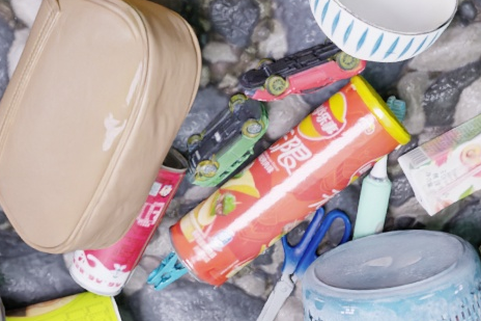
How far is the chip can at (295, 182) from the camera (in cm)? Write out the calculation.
Opposite edges: (159, 289), (387, 102)
Physical size across the view ≈ 25.2 cm
Apparent size = √((387 − 159)² + (289 − 102)²) = 295 px
Focal length ≈ 950 px
Distance = focal length × physical size / apparent size = 950 × 25.2 / 295 = 81.2 cm
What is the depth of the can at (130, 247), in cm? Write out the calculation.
Opposite edges: (72, 277), (187, 163)
Physical size across the view ≈ 13.9 cm
Apparent size = √((187 − 72)² + (277 − 163)²) = 162 px
Distance = focal length × physical size / apparent size = 950 × 13.9 / 162 = 81.5 cm
